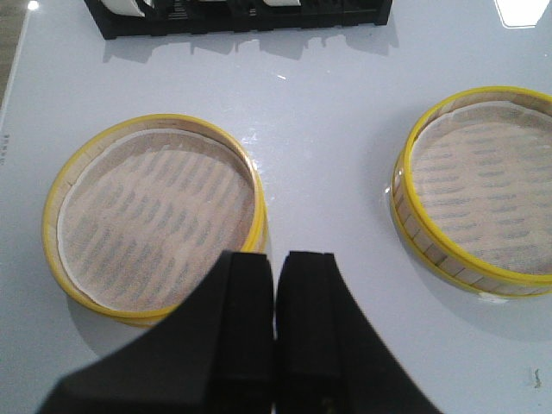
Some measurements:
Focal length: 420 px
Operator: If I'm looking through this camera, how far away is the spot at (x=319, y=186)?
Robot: 50 centimetres.
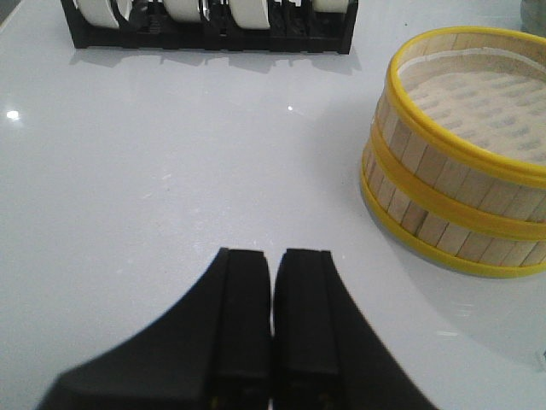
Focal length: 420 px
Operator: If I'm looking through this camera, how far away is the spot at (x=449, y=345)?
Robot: 33 centimetres.
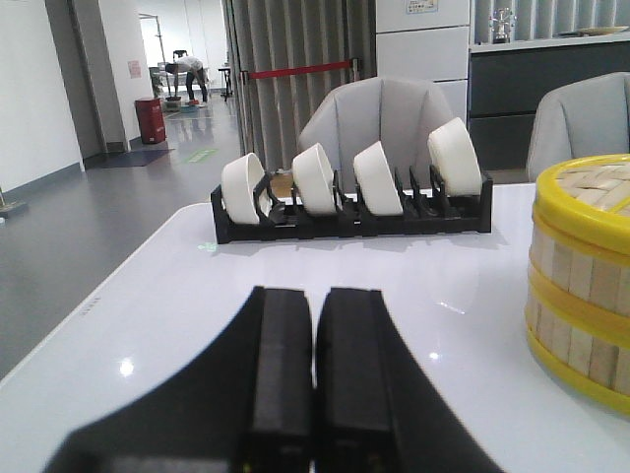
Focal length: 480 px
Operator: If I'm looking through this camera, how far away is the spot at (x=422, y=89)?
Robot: 146 centimetres.
